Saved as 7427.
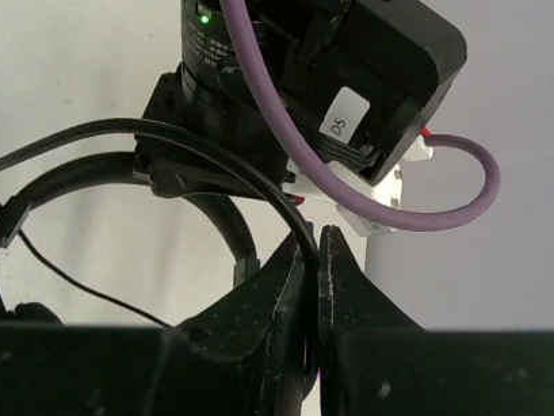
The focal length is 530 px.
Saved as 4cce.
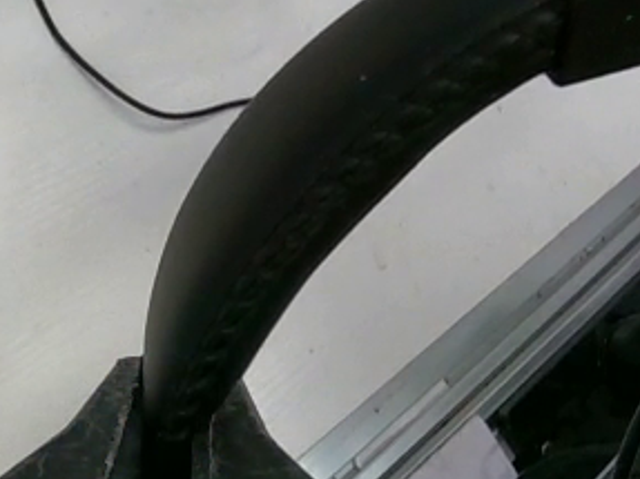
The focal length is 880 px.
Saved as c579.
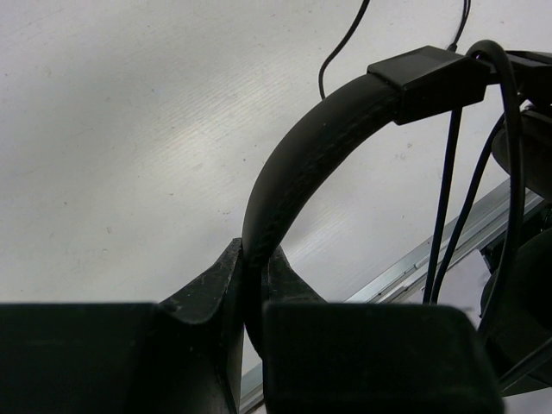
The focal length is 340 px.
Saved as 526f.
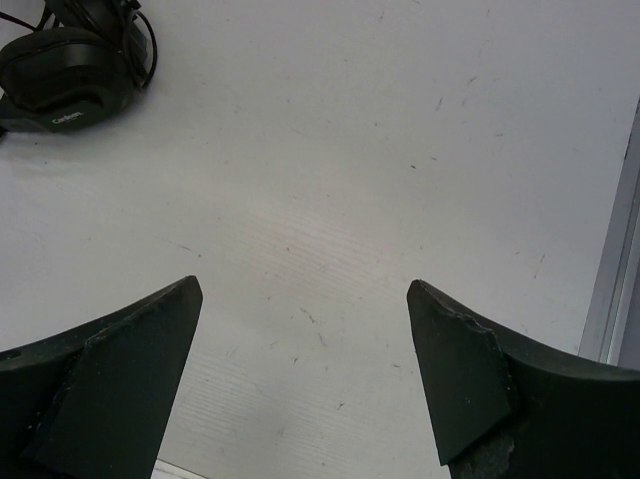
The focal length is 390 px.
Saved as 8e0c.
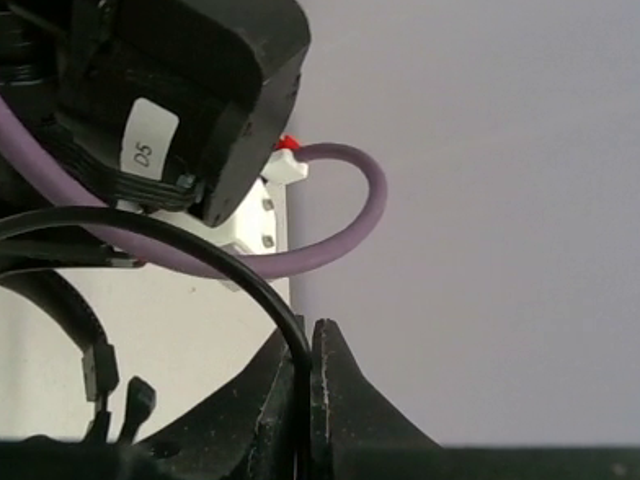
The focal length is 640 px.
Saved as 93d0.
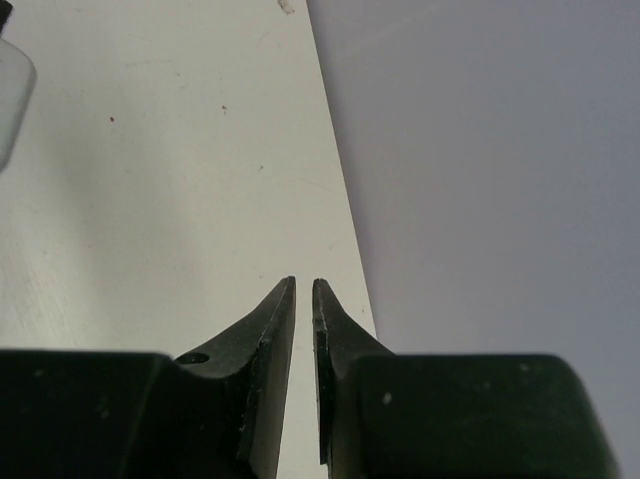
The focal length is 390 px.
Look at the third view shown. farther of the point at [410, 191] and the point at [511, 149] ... point at [410, 191]
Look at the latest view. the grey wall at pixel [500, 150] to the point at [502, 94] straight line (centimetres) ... 6.8
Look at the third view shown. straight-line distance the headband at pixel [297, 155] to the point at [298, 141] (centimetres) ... 0.5
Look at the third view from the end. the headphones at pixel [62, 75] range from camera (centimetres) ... 27.3
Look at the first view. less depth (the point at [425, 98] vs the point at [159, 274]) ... point at [425, 98]
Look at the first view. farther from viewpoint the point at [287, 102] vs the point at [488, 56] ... point at [488, 56]
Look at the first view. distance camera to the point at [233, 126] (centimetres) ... 26.7
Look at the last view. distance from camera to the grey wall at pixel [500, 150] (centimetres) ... 50.2
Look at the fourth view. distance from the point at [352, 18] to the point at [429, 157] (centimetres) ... 15.5
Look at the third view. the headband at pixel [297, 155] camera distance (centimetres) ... 9.8
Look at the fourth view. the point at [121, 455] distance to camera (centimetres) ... 9.0
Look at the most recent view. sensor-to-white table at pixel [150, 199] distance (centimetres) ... 43.7
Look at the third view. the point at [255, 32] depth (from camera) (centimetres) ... 33.7
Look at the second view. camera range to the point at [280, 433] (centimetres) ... 45.5
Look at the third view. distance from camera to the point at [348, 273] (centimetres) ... 37.8
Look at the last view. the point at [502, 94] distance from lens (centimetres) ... 48.4
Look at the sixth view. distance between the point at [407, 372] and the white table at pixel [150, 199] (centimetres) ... 45.3
